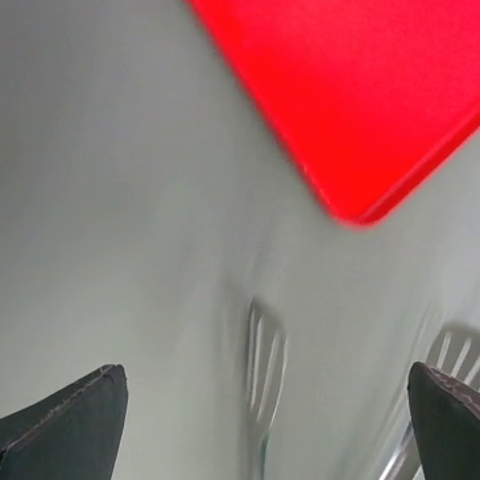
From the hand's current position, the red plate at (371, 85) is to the right.
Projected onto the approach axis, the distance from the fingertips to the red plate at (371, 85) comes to 16.0 cm.
